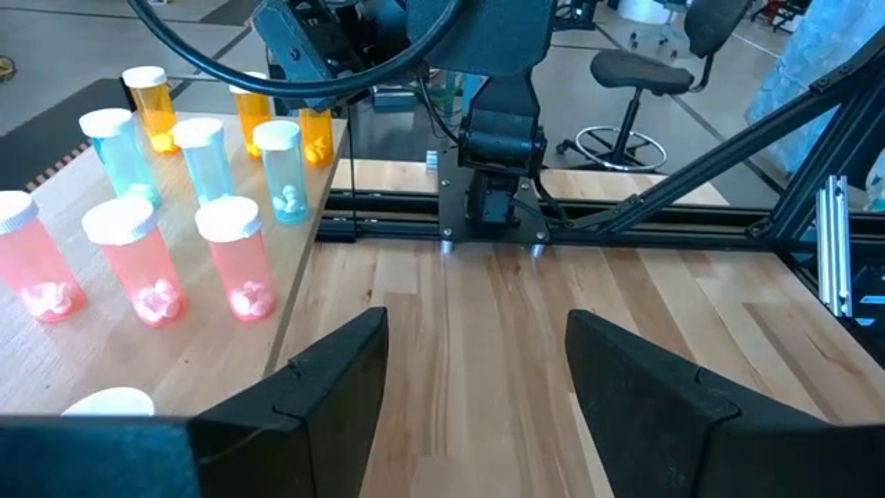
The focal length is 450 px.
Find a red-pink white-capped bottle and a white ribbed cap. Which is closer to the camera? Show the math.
Red-pink white-capped bottle: at (120, 228), depth ~ 19.4 cm
White ribbed cap: at (145, 76), depth ~ 33.3 cm
Compare the depths: 19.4 < 33.3
Closer to the camera: red-pink white-capped bottle
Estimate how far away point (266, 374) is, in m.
0.21
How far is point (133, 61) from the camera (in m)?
3.37
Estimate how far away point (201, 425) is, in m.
0.04
